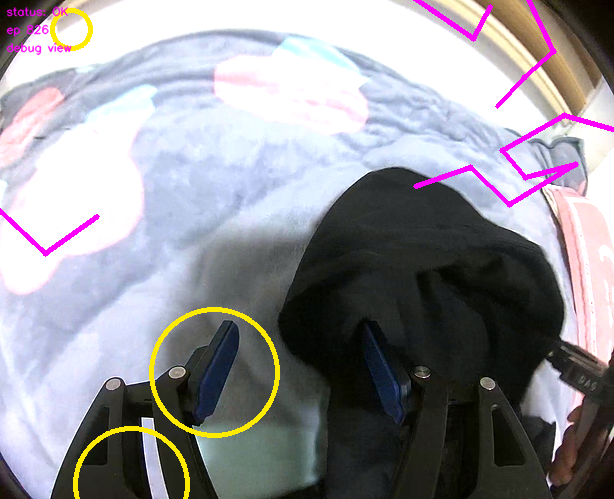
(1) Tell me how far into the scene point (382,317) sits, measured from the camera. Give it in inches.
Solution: 4.8 inches
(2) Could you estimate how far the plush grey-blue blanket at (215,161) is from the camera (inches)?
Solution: 7.3 inches
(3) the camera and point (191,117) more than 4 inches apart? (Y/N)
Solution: Y
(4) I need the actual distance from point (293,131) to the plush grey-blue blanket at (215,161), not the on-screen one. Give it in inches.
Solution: 3.7 inches
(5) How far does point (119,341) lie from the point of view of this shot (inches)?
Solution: 4.9 inches
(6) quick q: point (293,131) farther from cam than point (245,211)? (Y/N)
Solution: Y
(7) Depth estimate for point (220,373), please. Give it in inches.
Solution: 3.3 inches
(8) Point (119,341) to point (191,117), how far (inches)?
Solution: 8.7 inches
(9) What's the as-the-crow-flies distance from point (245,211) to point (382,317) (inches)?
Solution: 5.0 inches
